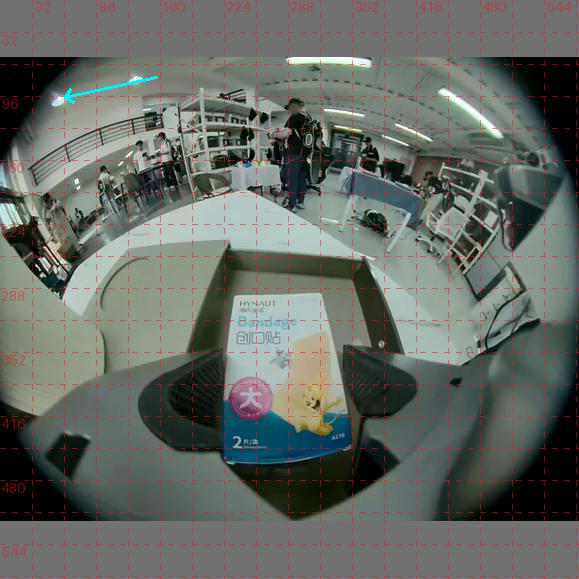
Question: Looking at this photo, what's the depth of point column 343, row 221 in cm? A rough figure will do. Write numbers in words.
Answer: one hundred sixty-six centimetres

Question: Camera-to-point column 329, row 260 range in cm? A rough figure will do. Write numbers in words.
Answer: sixteen centimetres

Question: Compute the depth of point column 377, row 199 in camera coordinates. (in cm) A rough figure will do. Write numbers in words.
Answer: one hundred sixteen centimetres

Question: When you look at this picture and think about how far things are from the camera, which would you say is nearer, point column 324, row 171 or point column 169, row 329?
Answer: point column 169, row 329

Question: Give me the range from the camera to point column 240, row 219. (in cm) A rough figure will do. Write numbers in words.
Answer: thirty centimetres

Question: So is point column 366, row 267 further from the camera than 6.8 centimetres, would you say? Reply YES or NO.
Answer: YES

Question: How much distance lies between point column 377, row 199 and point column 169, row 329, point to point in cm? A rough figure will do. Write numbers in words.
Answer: one hundred seventy-nine centimetres

